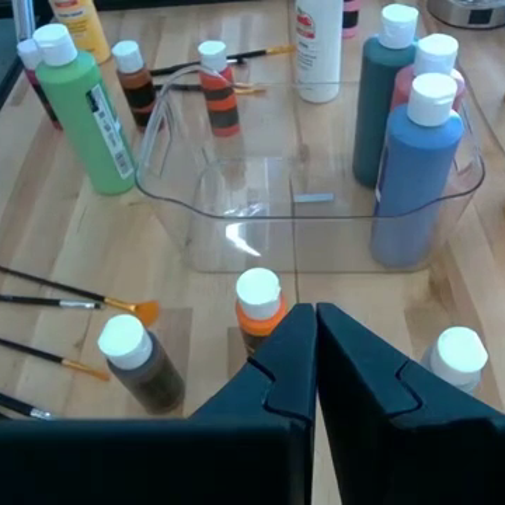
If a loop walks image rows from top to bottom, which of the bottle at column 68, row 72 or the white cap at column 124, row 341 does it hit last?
The white cap.
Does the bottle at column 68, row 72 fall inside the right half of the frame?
No.
